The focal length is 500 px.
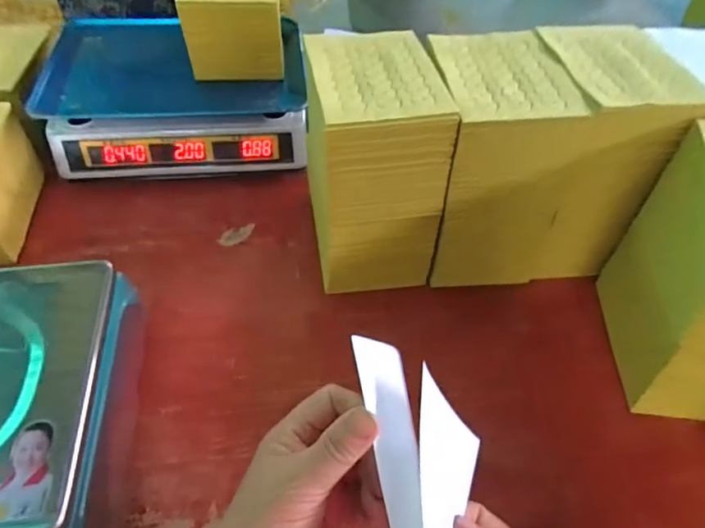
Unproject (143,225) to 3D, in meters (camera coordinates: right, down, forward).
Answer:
(-0.264, -0.049, 0.626)

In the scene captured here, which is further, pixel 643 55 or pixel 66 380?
pixel 643 55

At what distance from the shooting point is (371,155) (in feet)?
1.46

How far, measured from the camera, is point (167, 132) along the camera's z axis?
0.62m

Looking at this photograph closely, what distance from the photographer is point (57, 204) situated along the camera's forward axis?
2.068 ft

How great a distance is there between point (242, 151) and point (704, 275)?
0.51 metres

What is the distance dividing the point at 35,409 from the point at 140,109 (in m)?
0.39

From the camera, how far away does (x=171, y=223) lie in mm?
631

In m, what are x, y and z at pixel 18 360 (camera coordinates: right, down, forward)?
(-0.261, 0.075, 0.389)

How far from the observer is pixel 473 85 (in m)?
0.47

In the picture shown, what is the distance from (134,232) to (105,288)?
0.660ft

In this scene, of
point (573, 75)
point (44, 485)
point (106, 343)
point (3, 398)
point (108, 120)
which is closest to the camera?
point (44, 485)

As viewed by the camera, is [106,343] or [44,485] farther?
[106,343]

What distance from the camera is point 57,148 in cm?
60.8

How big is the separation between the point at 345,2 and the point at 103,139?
2.16 meters

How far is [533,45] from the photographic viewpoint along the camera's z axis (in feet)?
1.69

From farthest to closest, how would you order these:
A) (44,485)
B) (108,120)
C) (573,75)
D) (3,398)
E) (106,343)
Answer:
1. (108,120)
2. (573,75)
3. (106,343)
4. (3,398)
5. (44,485)

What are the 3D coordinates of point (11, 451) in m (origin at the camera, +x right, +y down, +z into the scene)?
(-0.238, 0.131, 0.347)

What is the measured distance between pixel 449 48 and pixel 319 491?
438 mm

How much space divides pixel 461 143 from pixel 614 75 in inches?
6.57

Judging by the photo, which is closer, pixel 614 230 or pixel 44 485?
pixel 44 485

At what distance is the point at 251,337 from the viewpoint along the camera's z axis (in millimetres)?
526

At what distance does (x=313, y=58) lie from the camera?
0.49 metres
